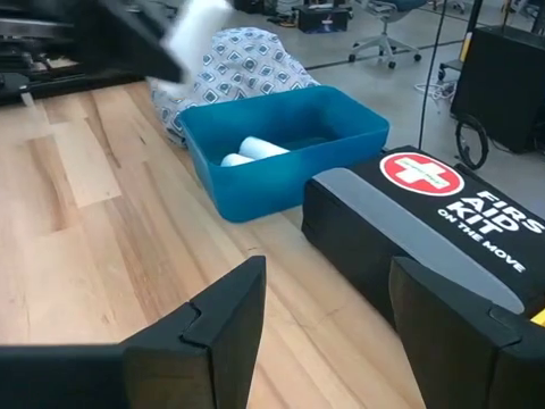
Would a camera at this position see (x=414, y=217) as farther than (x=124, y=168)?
No

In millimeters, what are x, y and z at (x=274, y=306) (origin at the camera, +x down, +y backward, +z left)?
(75, -272, -2)

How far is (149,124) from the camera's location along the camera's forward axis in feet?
1.66

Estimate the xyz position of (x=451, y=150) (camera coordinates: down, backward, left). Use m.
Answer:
(-0.316, -2.086, -1.047)

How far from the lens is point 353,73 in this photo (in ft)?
10.13

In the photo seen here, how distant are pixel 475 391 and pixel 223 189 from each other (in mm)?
271

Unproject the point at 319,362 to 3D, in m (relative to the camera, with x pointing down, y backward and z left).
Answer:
(0.103, -0.237, -0.031)

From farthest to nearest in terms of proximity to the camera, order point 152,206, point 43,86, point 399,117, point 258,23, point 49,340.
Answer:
point 258,23
point 399,117
point 43,86
point 152,206
point 49,340

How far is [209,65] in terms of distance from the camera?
1.621 ft

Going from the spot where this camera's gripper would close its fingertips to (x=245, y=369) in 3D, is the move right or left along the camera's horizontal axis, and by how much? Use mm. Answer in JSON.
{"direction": "left", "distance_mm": 25}

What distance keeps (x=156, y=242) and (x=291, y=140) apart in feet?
0.69

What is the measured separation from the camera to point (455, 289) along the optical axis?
0.256 ft

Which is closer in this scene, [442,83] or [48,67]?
[48,67]

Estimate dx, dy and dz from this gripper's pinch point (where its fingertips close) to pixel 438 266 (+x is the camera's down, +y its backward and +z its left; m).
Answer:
(0.018, -0.105, -0.080)

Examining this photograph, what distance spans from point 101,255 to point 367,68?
3274 millimetres

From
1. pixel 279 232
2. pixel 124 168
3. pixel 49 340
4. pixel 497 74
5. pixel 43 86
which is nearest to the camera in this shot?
pixel 49 340

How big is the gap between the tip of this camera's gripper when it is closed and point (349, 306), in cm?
17.6

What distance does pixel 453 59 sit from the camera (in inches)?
126.47

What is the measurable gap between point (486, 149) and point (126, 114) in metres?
1.87

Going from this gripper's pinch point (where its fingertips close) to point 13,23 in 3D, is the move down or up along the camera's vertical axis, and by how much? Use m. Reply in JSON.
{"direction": "up", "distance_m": 0.133}

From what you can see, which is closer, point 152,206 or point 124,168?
point 152,206

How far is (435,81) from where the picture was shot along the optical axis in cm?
290.6

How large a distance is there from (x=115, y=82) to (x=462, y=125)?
2036 mm

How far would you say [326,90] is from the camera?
43.4 centimetres

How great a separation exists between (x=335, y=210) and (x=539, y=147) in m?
2.34

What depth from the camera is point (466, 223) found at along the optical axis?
0.24m

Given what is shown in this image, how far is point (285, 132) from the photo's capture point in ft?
1.47
